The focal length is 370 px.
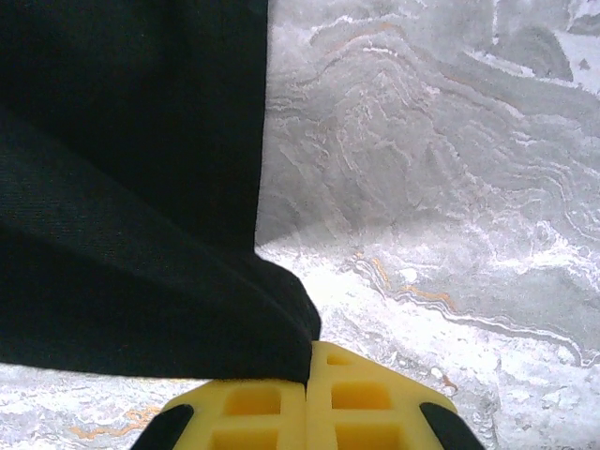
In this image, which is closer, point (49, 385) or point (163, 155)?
point (163, 155)

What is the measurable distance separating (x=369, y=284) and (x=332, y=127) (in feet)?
0.202

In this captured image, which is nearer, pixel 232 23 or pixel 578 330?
pixel 232 23

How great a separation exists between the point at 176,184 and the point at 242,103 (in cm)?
3.6

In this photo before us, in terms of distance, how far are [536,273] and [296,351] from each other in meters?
0.113

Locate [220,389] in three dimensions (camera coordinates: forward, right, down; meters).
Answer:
(0.070, -0.015, 0.031)

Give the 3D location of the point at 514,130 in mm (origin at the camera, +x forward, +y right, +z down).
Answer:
(128, 75, -34)

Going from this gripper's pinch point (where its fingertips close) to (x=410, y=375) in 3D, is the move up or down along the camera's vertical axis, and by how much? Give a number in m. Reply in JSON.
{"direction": "down", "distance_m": 0.028}

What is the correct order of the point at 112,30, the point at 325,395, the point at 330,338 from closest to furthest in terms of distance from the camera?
the point at 325,395, the point at 112,30, the point at 330,338

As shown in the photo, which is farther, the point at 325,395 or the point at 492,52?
the point at 492,52

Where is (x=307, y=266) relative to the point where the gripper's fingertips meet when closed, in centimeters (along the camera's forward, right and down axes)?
(4.7, 0.1, -2.0)

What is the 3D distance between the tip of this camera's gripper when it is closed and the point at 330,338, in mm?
57

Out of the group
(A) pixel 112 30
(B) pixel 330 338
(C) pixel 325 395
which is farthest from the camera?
(B) pixel 330 338

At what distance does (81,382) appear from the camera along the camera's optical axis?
0.497 ft

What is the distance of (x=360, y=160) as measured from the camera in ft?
0.427

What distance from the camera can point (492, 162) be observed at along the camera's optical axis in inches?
5.17

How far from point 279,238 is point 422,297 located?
0.201 ft

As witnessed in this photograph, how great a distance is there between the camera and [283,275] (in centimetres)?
14.1

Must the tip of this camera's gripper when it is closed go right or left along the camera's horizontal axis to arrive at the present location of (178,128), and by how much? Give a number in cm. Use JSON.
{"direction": "left", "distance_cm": 4.3}

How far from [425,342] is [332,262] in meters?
0.053

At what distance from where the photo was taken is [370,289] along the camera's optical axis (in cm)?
14.3

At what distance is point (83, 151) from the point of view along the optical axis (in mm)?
123

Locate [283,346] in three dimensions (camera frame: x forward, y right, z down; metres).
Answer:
(0.079, -0.004, 0.026)

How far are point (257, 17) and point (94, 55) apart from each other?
0.178ft

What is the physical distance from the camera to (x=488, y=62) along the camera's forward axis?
0.122 metres

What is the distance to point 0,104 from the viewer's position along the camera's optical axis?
11.3 cm

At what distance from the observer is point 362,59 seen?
0.397ft
